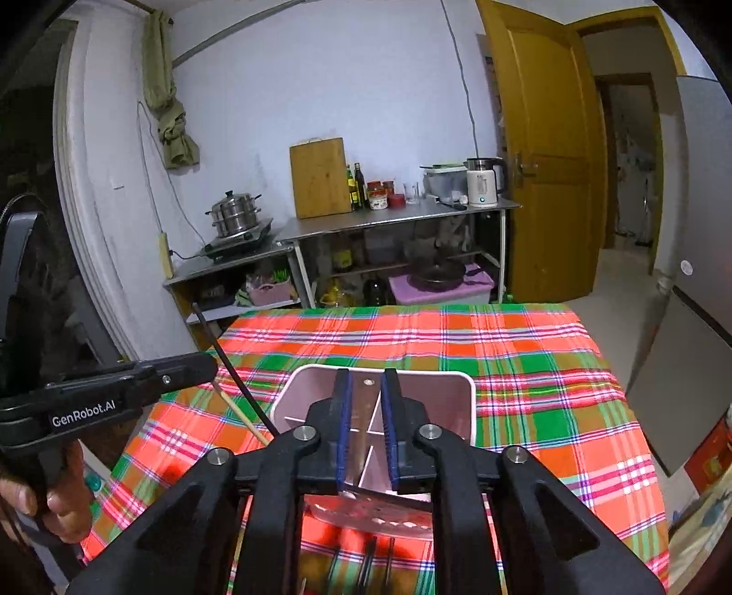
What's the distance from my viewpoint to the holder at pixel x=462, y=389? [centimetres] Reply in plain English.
20 centimetres or so.
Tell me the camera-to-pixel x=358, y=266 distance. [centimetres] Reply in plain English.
Estimated at 164 centimetres.
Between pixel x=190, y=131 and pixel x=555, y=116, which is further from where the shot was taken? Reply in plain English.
Pixel x=190, y=131 is the more distant one.
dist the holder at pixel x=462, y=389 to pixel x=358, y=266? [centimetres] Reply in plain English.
Straight line: 148 centimetres.
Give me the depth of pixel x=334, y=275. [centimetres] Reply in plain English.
Roughly 164 centimetres.
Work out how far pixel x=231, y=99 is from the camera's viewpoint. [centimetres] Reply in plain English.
I'd estimate 120 centimetres.
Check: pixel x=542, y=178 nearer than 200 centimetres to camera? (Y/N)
Y
